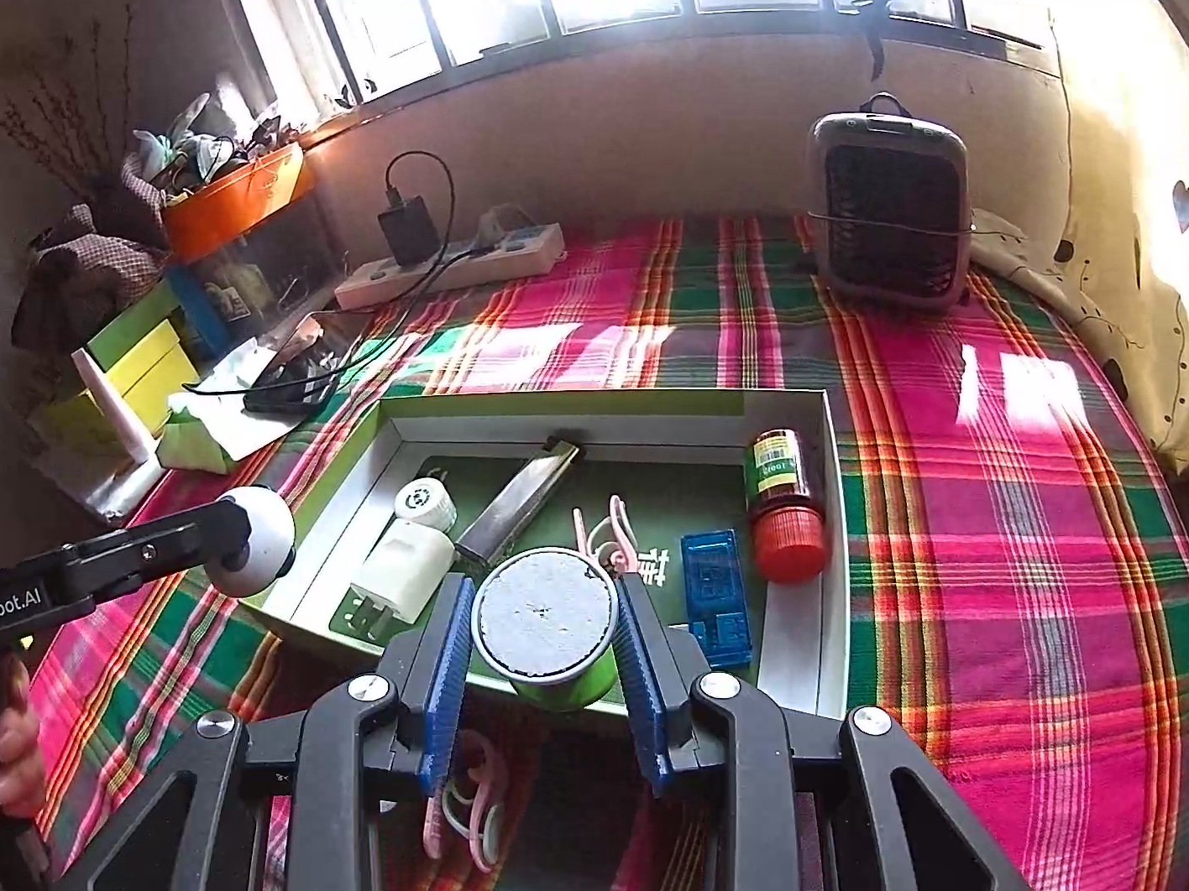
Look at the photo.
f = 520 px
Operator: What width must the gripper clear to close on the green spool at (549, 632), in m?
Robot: Looks like 0.031 metres.
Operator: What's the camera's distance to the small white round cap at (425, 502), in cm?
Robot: Roughly 24.4 centimetres.
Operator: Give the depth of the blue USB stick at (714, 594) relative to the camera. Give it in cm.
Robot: The depth is 17.4 centimetres.
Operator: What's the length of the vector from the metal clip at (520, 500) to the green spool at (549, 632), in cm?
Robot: About 13.7 centimetres, straight-line.
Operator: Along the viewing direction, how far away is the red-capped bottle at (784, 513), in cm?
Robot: The depth is 17.1 centimetres.
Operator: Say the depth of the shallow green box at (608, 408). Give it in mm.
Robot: About 248 millimetres.
